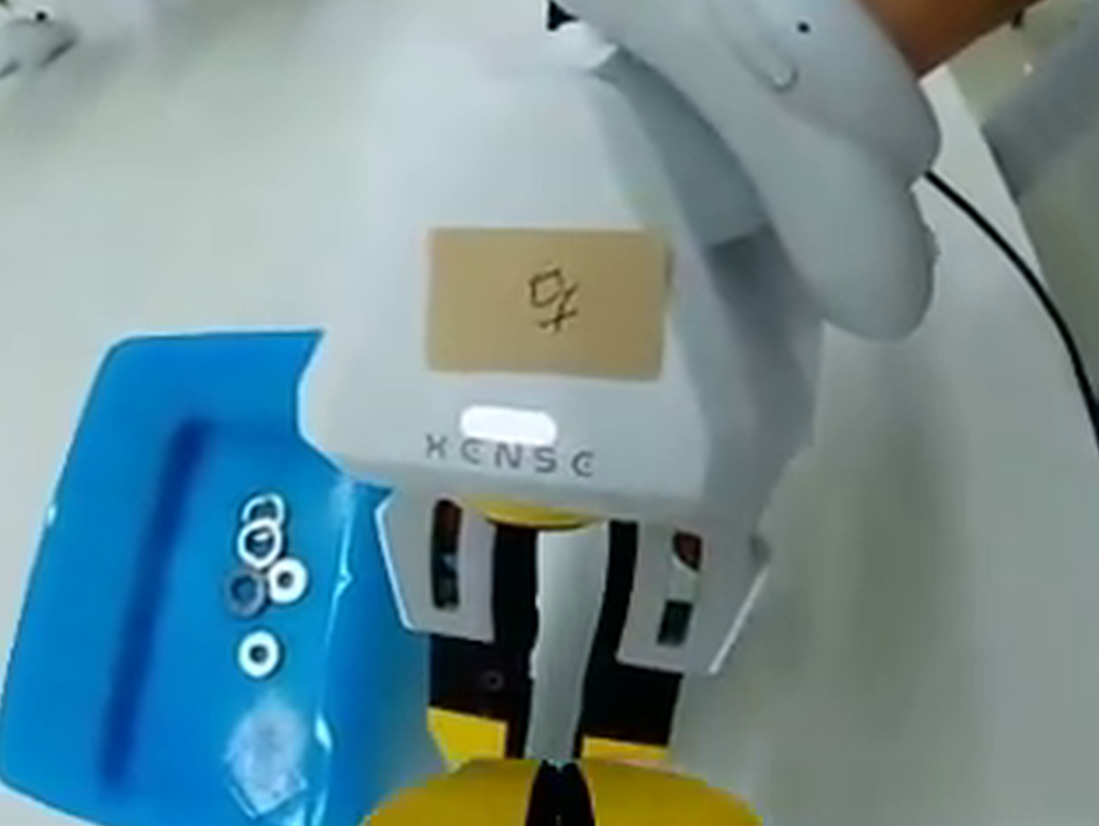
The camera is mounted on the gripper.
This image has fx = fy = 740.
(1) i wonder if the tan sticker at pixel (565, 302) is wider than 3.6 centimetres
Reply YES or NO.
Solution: NO
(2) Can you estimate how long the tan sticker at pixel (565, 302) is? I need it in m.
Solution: 0.025 metres
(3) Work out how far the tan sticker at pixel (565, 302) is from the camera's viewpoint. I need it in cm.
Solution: 7.5 centimetres
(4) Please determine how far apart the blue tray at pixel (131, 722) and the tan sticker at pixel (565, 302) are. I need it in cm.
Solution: 24.3 centimetres
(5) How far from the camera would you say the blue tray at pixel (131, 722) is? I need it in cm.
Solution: 22.0 centimetres
